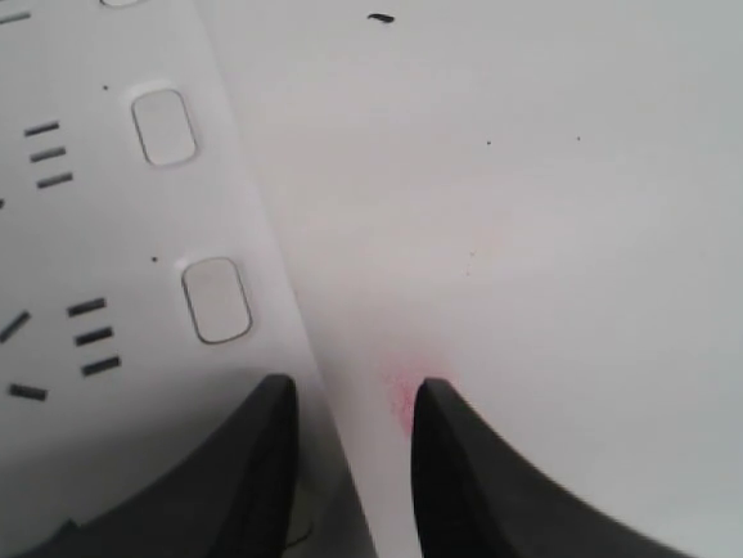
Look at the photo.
What advance is still needed to bring the fingertips level with the strip at x=21, y=320? Reply in plain English.
Answer:
Approx. 0.9 cm.
left or right to line up w/ the strip at x=21, y=320? Reply in plain English.
Answer:
Left, judging by the image.
Identify whether the end effector should move up or down in the wrist image to point at the strip at x=21, y=320. Reply in plain English.
Answer:
Head up to aim at the strip at x=21, y=320.
